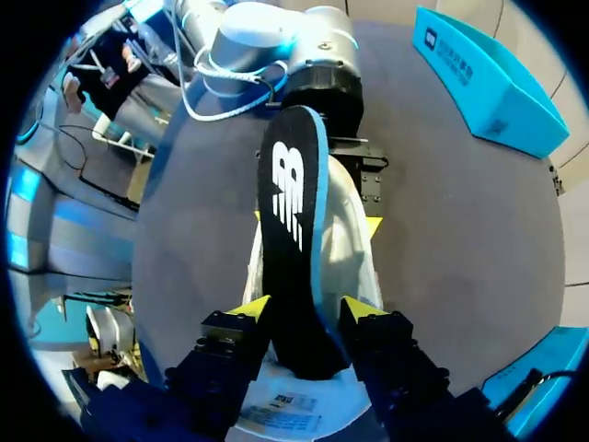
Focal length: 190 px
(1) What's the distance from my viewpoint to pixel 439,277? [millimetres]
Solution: Roughly 187 mm.
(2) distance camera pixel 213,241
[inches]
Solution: 9.5 in, roughly.
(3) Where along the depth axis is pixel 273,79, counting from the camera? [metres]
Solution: 0.304 m, roughly.
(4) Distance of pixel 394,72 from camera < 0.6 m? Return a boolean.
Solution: true
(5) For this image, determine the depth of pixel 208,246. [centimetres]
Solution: Depth: 24.1 cm.
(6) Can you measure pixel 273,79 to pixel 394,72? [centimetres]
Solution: The distance is about 24.5 cm.
